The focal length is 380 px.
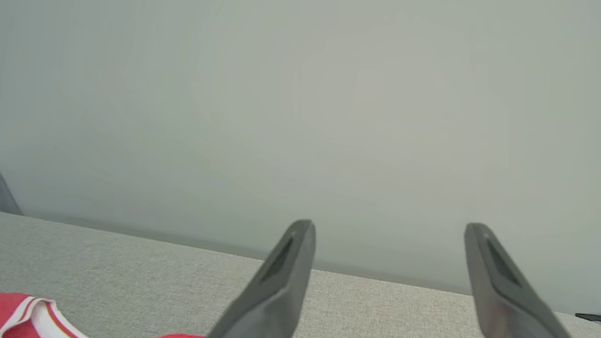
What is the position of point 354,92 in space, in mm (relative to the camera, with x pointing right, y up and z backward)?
(67, 93, -469)

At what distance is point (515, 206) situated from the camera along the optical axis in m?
0.46

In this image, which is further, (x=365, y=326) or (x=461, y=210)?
(x=461, y=210)

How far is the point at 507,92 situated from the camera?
1.316ft

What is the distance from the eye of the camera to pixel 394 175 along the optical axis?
50.4 cm

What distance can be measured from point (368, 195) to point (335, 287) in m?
0.17

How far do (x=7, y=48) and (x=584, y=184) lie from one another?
82.7 cm

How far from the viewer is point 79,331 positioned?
0.34 m

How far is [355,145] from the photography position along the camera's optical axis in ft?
1.65

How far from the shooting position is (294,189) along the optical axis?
57.5 centimetres

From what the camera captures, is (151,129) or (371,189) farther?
(151,129)

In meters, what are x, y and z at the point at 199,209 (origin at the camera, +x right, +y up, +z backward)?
(-0.163, -0.069, -0.668)

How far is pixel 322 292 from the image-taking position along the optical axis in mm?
391

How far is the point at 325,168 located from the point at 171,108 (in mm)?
231

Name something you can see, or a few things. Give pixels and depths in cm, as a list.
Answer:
- pale wall (378, 75): 44.7 cm

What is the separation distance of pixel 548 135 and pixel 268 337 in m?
0.45

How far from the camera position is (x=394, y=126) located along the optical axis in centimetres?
47.1

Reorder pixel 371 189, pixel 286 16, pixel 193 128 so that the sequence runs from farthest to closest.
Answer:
1. pixel 193 128
2. pixel 371 189
3. pixel 286 16
